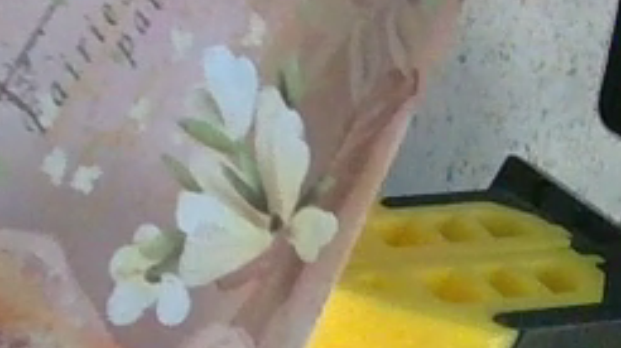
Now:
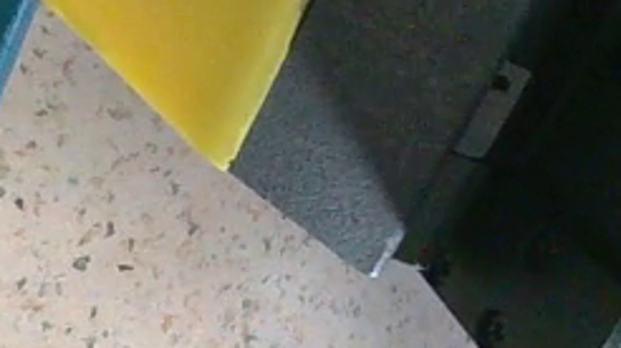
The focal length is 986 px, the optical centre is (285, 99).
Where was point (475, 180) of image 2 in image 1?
out of view
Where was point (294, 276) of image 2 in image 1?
out of view
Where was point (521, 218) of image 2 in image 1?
out of view
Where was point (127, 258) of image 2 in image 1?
out of view
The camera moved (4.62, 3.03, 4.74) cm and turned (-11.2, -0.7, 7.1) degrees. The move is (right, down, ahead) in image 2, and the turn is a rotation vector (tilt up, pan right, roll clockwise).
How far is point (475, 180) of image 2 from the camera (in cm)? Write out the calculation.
Match in image 1: out of view, so can't triangulate
Depth ≈ 14.8 cm
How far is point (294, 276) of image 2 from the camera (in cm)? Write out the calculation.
Match in image 1: out of view, so can't triangulate
Depth ≈ 26.2 cm
